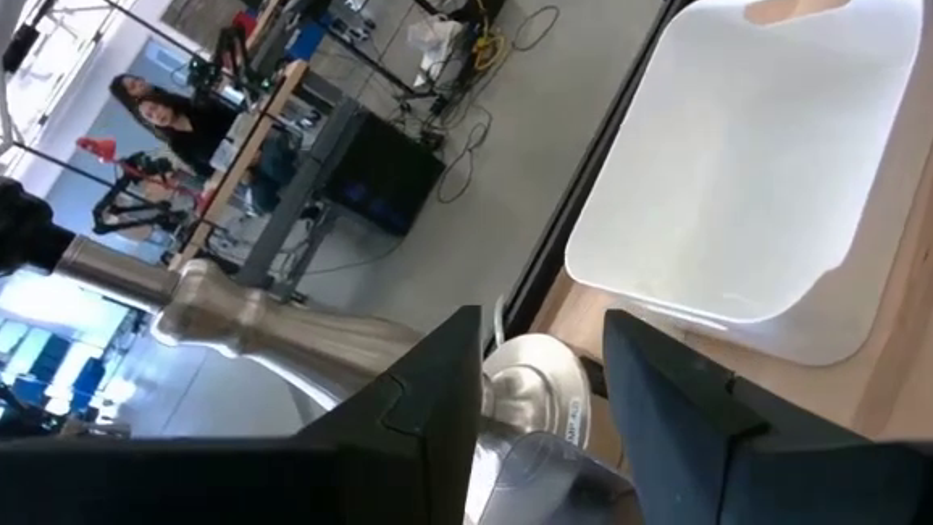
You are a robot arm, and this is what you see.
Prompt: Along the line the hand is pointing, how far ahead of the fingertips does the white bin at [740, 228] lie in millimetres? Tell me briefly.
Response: About 209 millimetres along the axis.

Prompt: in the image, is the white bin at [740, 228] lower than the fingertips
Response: No.

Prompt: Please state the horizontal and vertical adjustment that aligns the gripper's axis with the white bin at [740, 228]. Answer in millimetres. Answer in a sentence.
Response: Go 140 millimetres right and 48 millimetres down.

